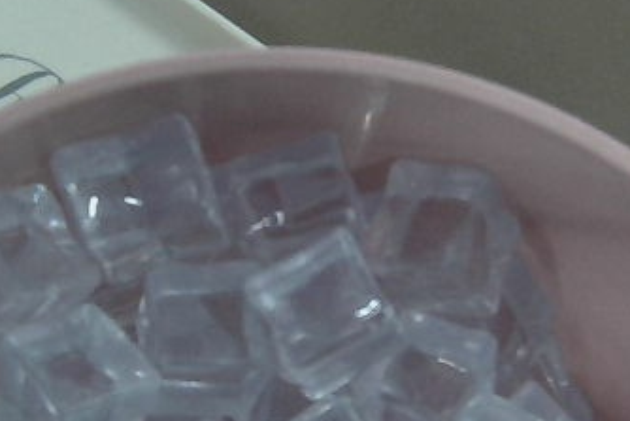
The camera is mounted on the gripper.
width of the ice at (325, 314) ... 21 mm
